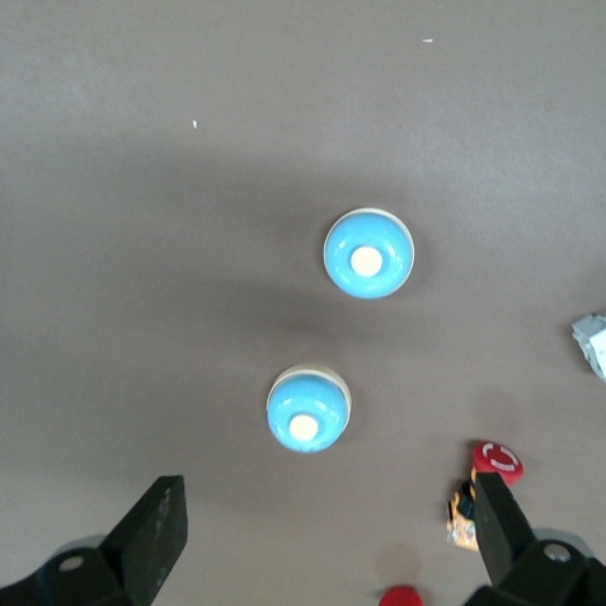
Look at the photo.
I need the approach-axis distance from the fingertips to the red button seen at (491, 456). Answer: 19.2 cm
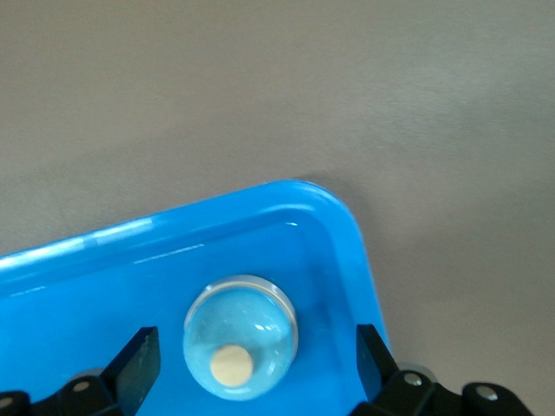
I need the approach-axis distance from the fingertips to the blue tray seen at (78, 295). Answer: 3.8 cm
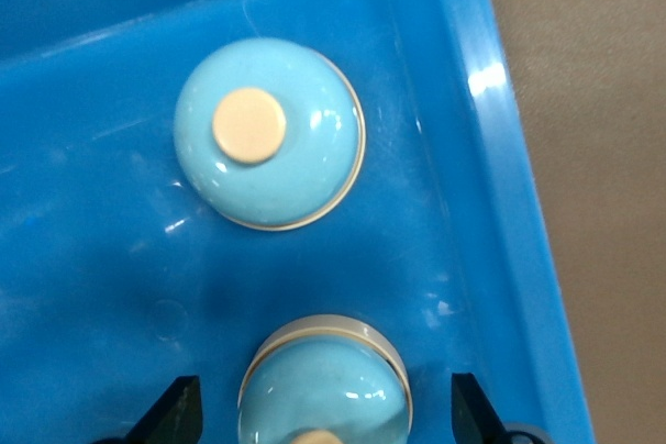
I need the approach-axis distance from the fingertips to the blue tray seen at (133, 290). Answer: 0.6 cm
